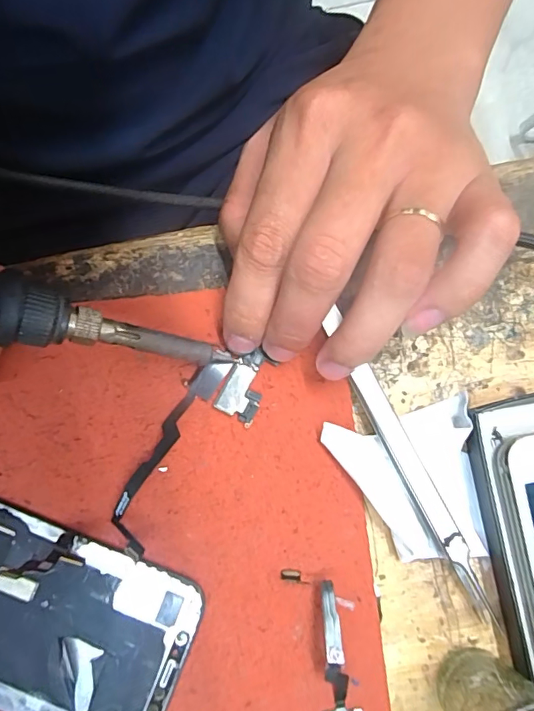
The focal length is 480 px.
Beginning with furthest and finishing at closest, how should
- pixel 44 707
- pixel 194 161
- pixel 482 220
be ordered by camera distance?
pixel 194 161, pixel 44 707, pixel 482 220

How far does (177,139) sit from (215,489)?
244 millimetres

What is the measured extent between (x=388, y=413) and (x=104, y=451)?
0.115 metres

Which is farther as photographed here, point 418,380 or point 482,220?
point 418,380

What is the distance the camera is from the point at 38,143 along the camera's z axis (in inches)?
11.01

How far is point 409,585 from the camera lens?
0.186 metres

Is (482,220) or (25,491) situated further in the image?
(25,491)

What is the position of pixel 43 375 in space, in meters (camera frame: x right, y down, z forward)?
(-0.092, 0.008, 0.196)

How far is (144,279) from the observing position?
0.208 metres

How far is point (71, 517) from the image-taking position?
186mm

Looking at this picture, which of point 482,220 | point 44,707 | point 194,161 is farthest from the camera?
point 194,161

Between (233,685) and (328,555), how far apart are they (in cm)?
5.9

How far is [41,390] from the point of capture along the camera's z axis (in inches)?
7.66

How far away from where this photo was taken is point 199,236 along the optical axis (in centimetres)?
21.2

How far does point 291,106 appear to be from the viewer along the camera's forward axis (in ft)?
0.529

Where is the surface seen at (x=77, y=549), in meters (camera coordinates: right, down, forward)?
(-0.073, 0.074, 0.181)

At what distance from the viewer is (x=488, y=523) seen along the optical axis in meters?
0.182

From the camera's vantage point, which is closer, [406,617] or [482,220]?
[482,220]

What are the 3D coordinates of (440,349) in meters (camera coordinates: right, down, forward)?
(0.074, -0.003, 0.202)

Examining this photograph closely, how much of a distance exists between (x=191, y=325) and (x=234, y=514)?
7.9 centimetres

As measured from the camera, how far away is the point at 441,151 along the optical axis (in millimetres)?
159

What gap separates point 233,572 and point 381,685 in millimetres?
69

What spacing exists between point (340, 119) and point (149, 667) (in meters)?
0.205
